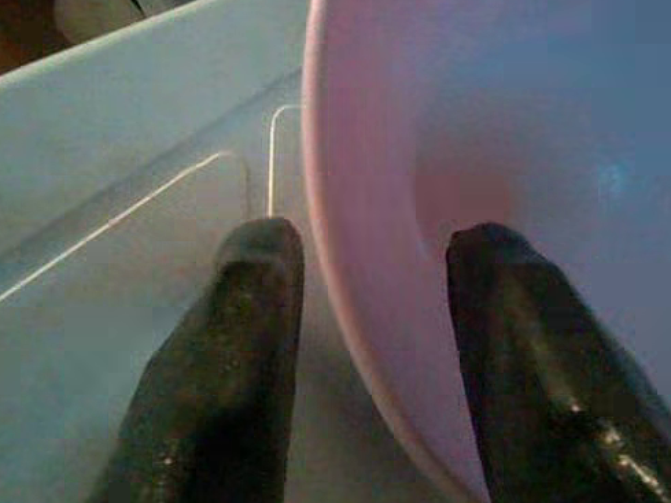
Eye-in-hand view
Query: Camera-to-point (653, 267) range?
Result: 13.8 centimeters
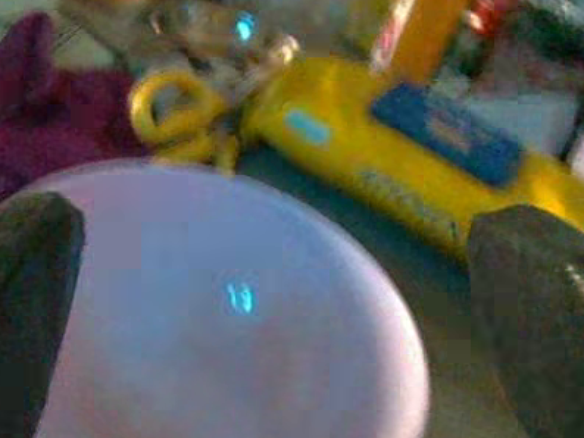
Query: Camera-to-point (352, 265) range?
Result: 22.3 centimeters
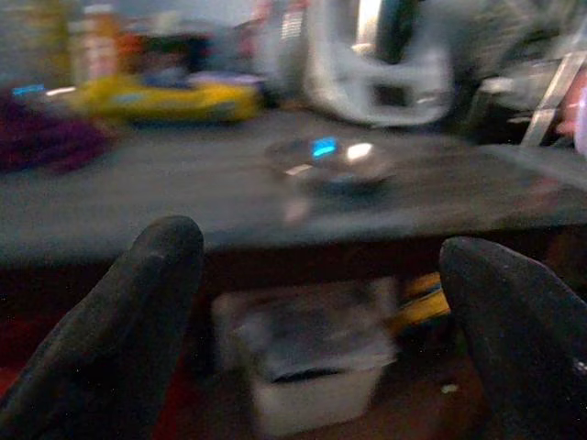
Query: Camera-to-point (215, 312) range?
Result: 93.6 centimeters
